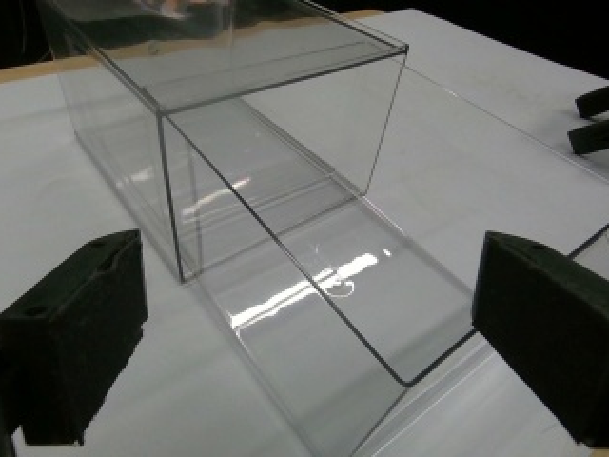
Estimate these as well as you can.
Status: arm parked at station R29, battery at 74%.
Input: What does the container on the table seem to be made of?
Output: It seems to be made of clear plastic, such as acrylic.
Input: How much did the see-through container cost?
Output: Can't tell from the photo.
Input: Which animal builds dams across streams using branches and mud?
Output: Beavers build dams from branches and mud.
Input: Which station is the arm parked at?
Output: Station R29.
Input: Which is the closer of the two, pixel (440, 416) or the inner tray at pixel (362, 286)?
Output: Pixel (440, 416)
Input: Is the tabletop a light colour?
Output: Yes, it is.
